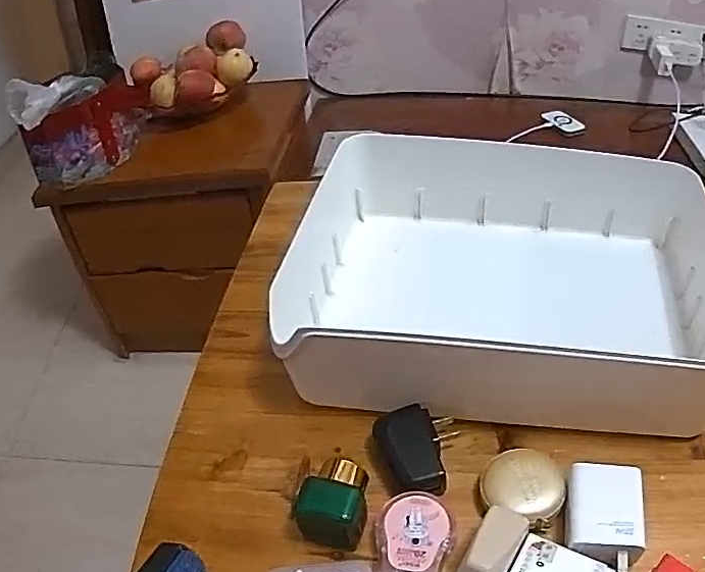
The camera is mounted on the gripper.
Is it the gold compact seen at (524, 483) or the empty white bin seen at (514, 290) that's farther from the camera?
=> Looks like the empty white bin.
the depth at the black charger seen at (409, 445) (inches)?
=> 14.5 inches, roughly.
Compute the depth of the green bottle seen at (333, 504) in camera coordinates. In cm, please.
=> It's roughly 33.0 centimeters from the lens.
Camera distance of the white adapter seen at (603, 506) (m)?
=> 0.319 meters.
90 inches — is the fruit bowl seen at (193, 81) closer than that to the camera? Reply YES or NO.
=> YES
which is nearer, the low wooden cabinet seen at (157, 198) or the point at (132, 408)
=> The low wooden cabinet seen at (157, 198), by the look of it.
